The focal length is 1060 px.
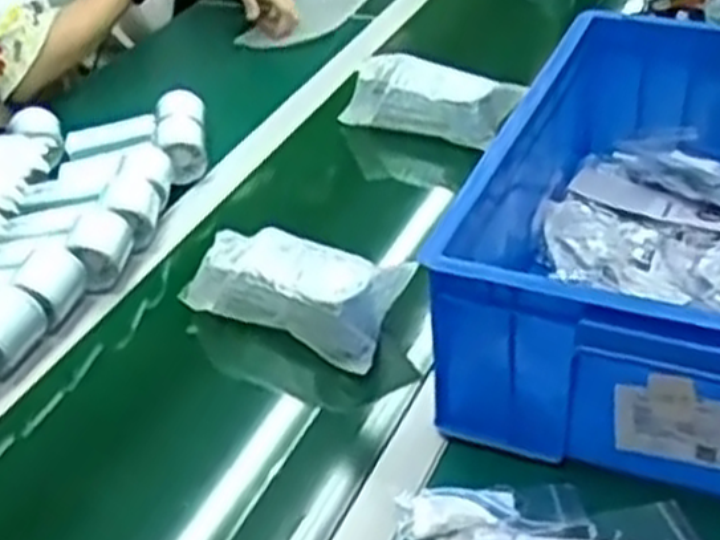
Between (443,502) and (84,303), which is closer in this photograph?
(443,502)

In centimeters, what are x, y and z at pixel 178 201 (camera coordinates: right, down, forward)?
(-18.9, -7.2, 111.4)

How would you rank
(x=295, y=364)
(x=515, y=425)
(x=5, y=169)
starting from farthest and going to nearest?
(x=5, y=169), (x=295, y=364), (x=515, y=425)

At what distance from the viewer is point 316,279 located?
0.880 metres

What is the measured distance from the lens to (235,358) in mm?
967

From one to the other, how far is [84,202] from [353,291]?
0.317 metres

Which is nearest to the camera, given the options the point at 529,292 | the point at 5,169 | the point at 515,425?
the point at 529,292

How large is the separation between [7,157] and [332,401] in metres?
0.436

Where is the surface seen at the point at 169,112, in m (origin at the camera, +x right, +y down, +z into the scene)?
(-0.210, -0.174, 1.171)

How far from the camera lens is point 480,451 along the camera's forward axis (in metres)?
0.781

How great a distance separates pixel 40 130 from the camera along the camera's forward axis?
1.163m

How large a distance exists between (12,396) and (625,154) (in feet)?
2.008

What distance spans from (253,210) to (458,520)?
87.2 cm

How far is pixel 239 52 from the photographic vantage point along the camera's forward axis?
1.496 metres

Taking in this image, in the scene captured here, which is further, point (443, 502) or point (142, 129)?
point (142, 129)

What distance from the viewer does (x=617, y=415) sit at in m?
0.726

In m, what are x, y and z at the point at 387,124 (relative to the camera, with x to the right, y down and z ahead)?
(0.032, -0.166, 1.201)

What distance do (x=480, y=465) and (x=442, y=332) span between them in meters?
0.107

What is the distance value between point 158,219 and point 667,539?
1.903 feet

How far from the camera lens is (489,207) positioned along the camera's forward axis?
1027 mm

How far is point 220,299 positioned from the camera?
933mm

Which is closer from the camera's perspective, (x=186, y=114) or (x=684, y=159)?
(x=684, y=159)

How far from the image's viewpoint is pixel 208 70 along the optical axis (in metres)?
1.499
